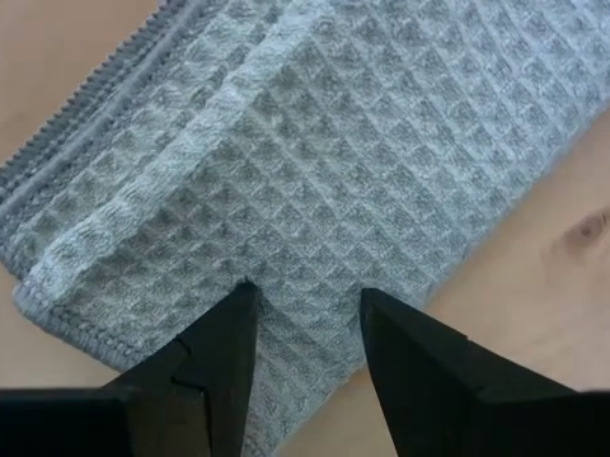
From the camera's point of view, is the spot at pixel <66, 203> more than 70 mm away? (yes/no) Yes.
From the camera's point of view, is the spot at pixel <467, 47> more than 200 mm away? (yes/no) No.
From the camera's point of view, is the spot at pixel <95, 349> more than 39 mm away? (yes/no) Yes.
From the camera's point of view, is the spot at pixel <599, 71> more than 170 mm away? (yes/no) No.
